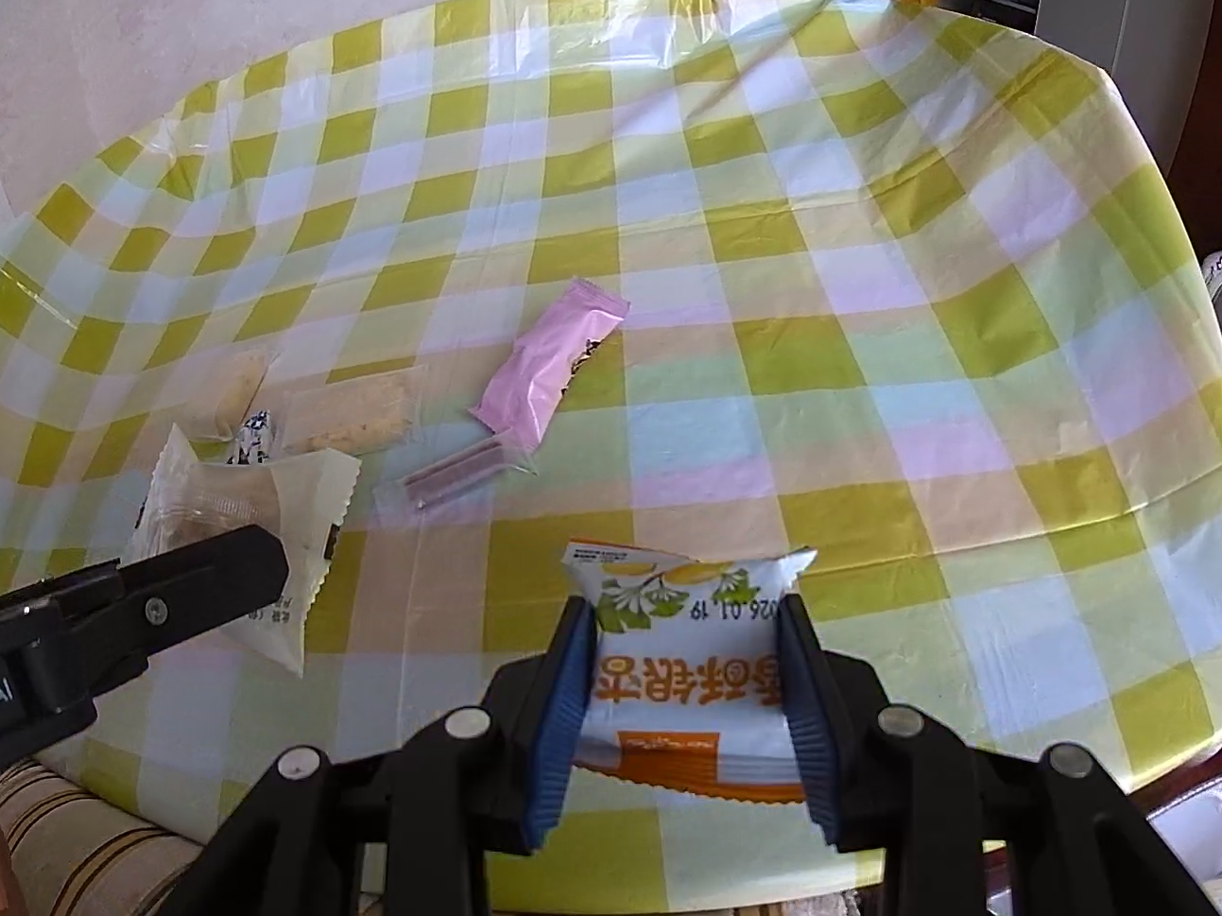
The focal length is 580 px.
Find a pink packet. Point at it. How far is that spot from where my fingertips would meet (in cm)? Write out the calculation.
Where the fingertips would meet: pixel (691, 631), depth ≈ 12.9 cm
Pink packet: pixel (518, 405), depth ≈ 24.2 cm
Ahead = object depth − fingertip depth = 24.2 − 12.9 = 11.3 cm
Right of the fingertips ≈ -7.3 cm
Down from the fingertips ≈ -6.5 cm
Total distance = √(ahead² + right² + down²) = √(11.3² + (-7.3)² + (-6.5)²) = 14.9 cm
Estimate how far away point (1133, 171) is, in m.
0.203
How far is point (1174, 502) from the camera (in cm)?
19.8
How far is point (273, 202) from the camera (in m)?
0.394
